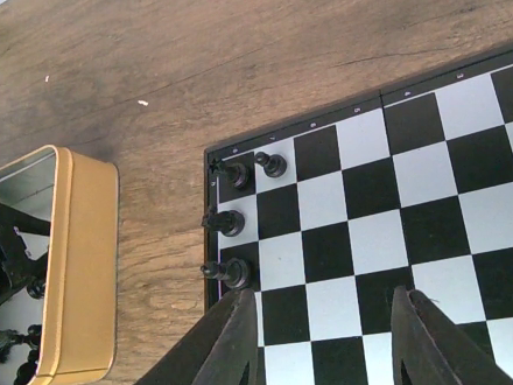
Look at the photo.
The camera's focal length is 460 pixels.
Input: Which side would I find the small black pawn at (x=229, y=223) on relative to my fingers, left or right?
Output: left
Input: How far past the fingertips, in the pointing direction, is the small black pawn at (x=229, y=223)? Use millimetres.
Output: about 174 mm
